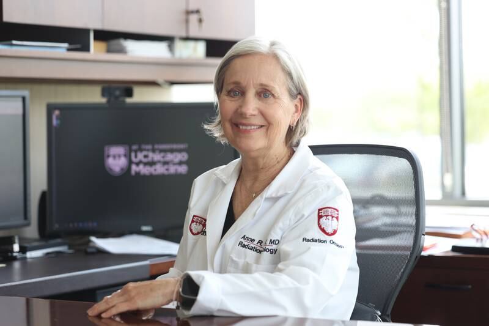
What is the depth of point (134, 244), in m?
2.44
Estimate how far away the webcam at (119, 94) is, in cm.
264.1
